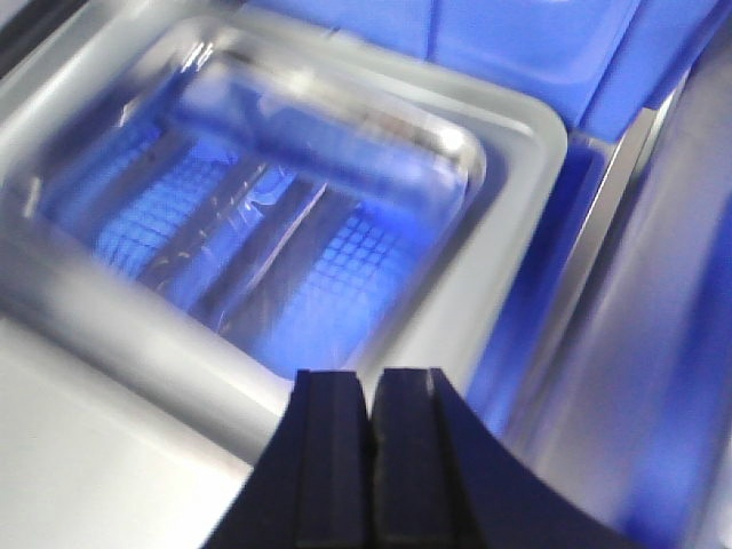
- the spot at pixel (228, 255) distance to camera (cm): 31
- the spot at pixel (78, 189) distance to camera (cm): 32
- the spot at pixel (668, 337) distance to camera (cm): 25
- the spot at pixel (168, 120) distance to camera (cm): 36
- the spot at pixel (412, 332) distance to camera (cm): 27
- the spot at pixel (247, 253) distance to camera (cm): 31
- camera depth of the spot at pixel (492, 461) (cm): 8
